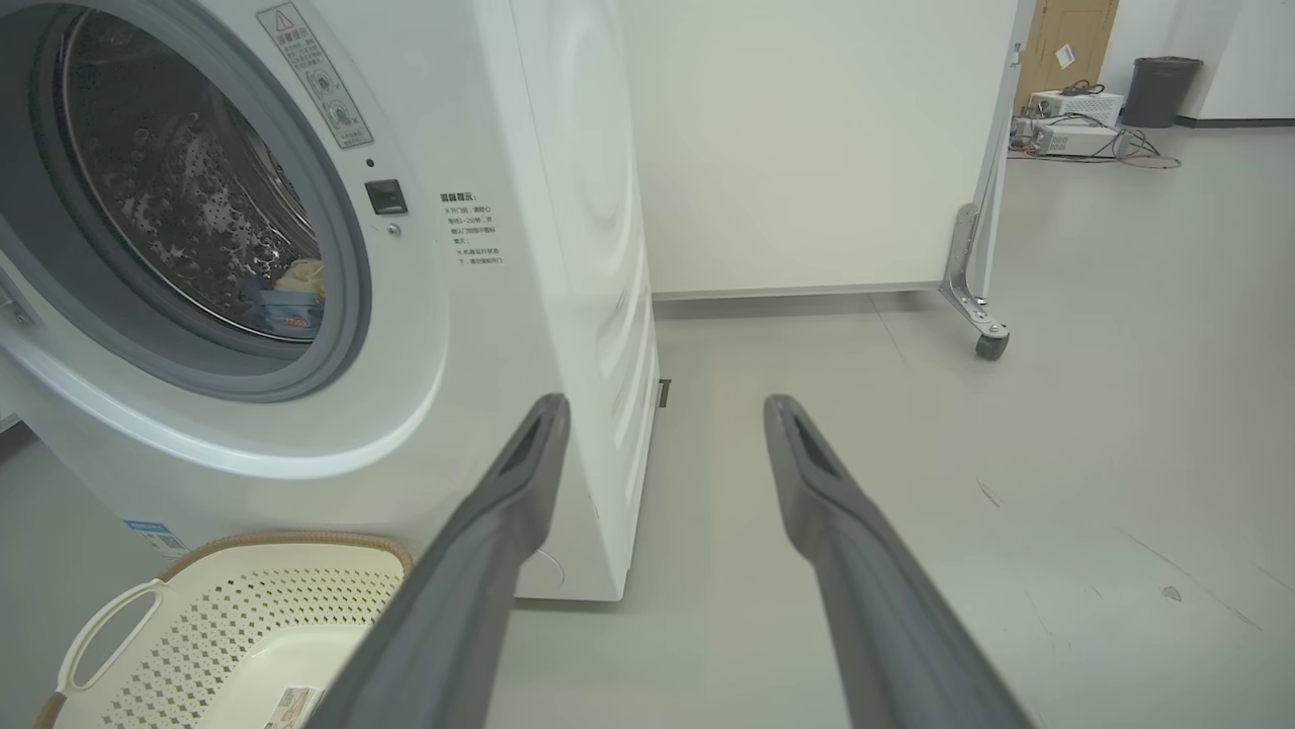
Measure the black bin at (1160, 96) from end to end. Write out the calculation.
Physical span ≈ 26.3 cm
Endpoints: (1153, 126), (1170, 56)
Span in the image = √((1170 − 1153)² + (126 − 56)²) = 72 px
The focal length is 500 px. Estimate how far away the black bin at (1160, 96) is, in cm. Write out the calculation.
Distance from the camera = focal length × physical span ÷ span in the image = 500 × 26.3 ÷ 72 = 182.6 cm
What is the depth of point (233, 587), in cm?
53.2
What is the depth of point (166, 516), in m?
0.539
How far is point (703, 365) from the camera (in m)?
0.979
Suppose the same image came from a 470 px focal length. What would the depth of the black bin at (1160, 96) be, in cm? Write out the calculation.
Distance from the camera = focal length × physical span ÷ span in the image = 470 × 26.3 ÷ 72 = 171.7 cm
